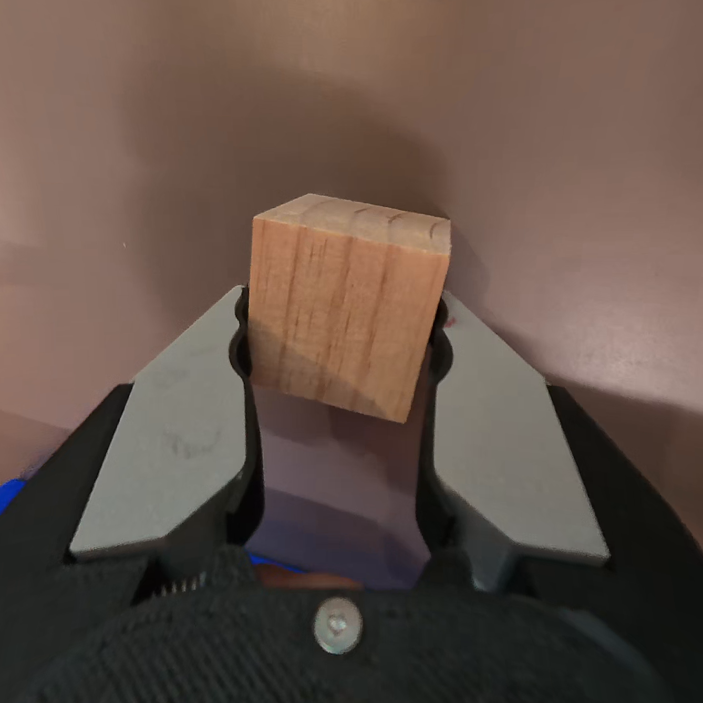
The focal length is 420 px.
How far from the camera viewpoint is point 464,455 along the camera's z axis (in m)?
0.077

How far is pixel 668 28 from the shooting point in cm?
11.0

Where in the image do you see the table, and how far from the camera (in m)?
[603, 152], 0.125 m

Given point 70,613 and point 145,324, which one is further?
point 145,324

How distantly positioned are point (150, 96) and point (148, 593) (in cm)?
15.7

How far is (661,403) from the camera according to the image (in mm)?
157

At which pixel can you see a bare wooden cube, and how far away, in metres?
[346,311], 0.110 metres

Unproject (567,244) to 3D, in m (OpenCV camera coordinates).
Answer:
(0.070, -0.036, 0.139)

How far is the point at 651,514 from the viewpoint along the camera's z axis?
2.72 inches

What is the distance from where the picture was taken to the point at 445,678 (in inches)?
1.89

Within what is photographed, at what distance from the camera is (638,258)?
13.7 cm

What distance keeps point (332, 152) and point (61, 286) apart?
14.1cm

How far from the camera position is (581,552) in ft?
0.209

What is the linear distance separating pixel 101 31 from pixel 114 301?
4.03 inches

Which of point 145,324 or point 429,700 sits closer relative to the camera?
point 429,700

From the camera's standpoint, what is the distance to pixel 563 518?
68 mm

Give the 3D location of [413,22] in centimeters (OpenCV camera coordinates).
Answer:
(1.8, -9.8, 12.0)

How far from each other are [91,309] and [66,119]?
3.14 inches
